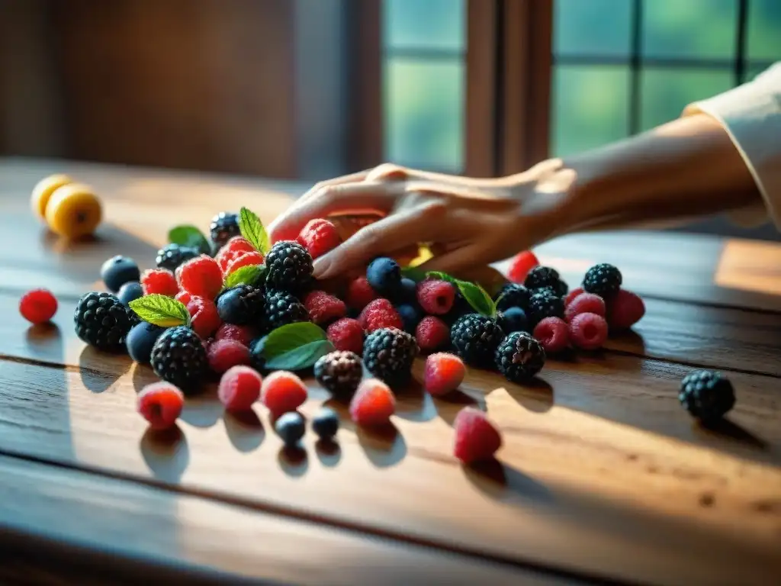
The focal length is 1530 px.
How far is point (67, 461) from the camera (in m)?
0.533
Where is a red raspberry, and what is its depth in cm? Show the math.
Pixel: (475, 436)
Opposite edges: (467, 407), (481, 459)
Apparent span = sqrt((481 - 467)^2 + (459 - 407)^2) = 54 px
Physical span: about 1.9 cm
Depth = focal length * physical span / apparent span = 1530 * 1.9 / 54 = 53.8 cm
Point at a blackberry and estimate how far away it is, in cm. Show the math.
Pixel: (180, 359)
Opposite edges: (168, 329), (194, 392)
Apparent span = sqrt((194 - 168)^2 + (392 - 329)^2) = 68 px
Physical span: about 2.6 cm
Depth = focal length * physical span / apparent span = 1530 * 2.6 / 68 = 58.5 cm
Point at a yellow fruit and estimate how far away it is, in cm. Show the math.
Pixel: (73, 210)
Opposite edges: (46, 217), (100, 204)
Apparent span = sqrt((100 - 46)^2 + (217 - 204)^2) = 56 px
Physical span: about 3.0 cm
Depth = focal length * physical span / apparent span = 1530 * 3.0 / 56 = 82.0 cm
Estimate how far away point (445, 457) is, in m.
0.536
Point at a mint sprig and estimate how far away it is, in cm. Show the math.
Pixel: (161, 310)
Opposite edges: (130, 303), (189, 317)
Apparent span = sqrt((189 - 130)^2 + (317 - 303)^2) = 61 px
Physical span: about 2.5 cm
Depth = focal length * physical span / apparent span = 1530 * 2.5 / 61 = 62.7 cm
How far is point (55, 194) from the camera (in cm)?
85.7
